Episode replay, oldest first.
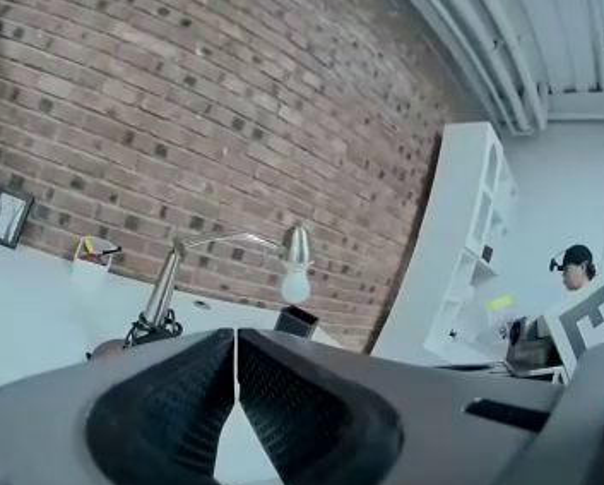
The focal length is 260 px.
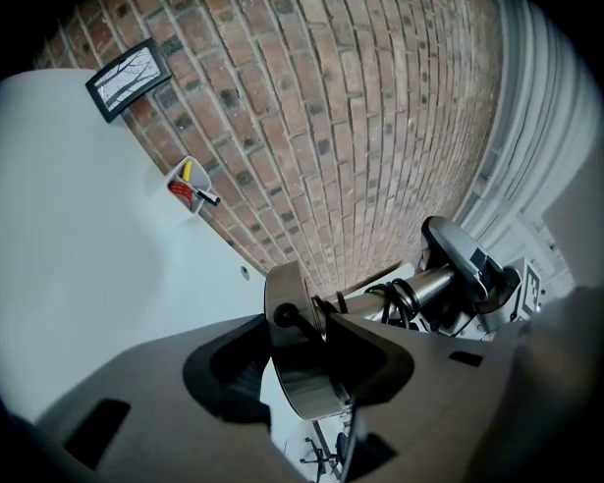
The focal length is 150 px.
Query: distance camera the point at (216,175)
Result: 32.5 cm
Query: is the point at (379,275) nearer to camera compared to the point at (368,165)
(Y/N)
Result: N
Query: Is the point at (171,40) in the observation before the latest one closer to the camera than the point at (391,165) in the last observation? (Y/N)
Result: N
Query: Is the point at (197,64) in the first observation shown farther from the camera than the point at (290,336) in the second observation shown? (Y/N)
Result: Y
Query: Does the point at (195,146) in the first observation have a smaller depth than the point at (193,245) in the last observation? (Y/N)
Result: N
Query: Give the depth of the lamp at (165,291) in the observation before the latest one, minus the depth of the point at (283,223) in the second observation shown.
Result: -19.8 cm
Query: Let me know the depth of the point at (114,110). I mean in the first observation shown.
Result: 52.0 cm
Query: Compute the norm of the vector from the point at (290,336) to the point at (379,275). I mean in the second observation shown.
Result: 164.1 cm
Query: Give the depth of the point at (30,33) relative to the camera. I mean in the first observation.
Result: 30.3 cm
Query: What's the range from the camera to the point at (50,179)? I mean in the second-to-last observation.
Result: 46.5 cm
